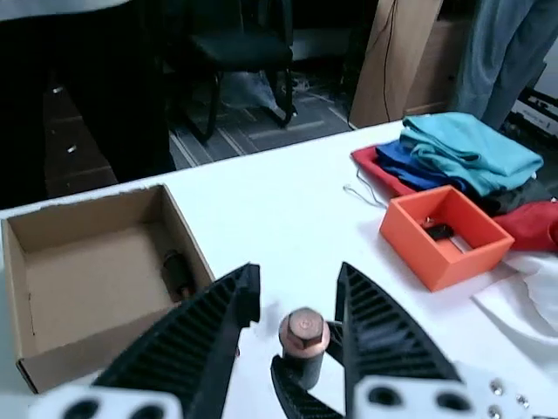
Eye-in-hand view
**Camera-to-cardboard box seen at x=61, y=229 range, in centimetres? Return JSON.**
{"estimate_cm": 39.6}

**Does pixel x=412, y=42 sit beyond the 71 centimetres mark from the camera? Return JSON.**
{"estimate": true}

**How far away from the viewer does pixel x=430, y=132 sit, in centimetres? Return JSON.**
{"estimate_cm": 56.5}

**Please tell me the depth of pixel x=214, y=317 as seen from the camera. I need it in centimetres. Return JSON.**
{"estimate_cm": 10.4}

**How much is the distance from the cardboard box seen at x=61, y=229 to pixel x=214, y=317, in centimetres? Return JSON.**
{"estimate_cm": 35.5}

